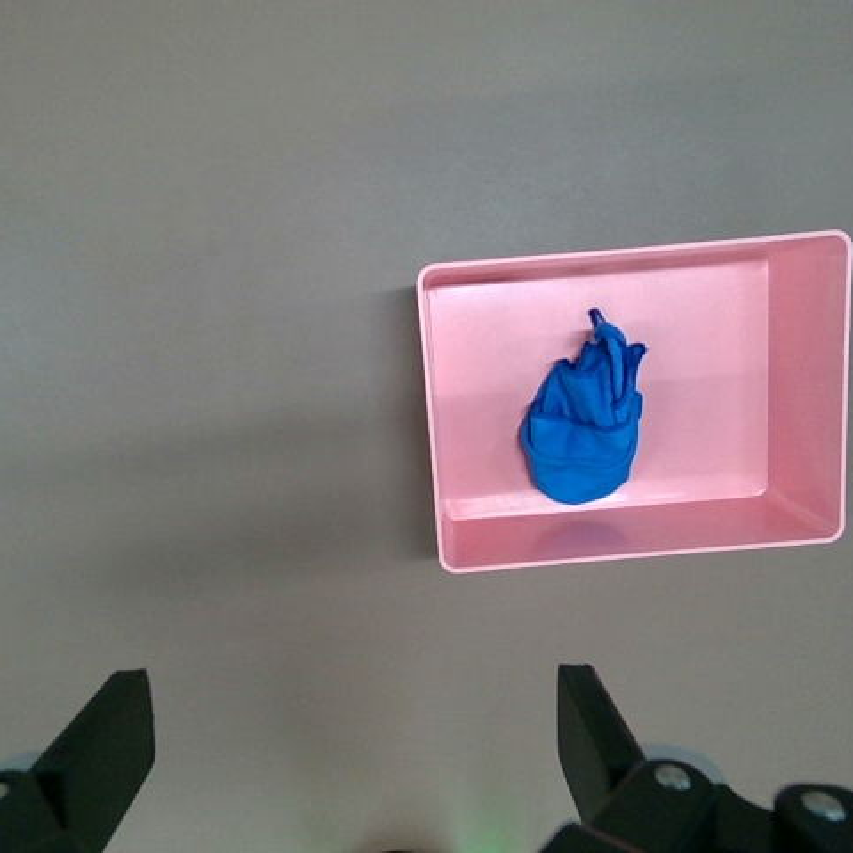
How far from the camera would you say the pink bin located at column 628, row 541 is? Report lengths in millimetres.
Roughly 566 mm
Tell me the sideways distance I'd have to cover to line up with the pink bin. Report lengths in millimetres.
202 mm to the right
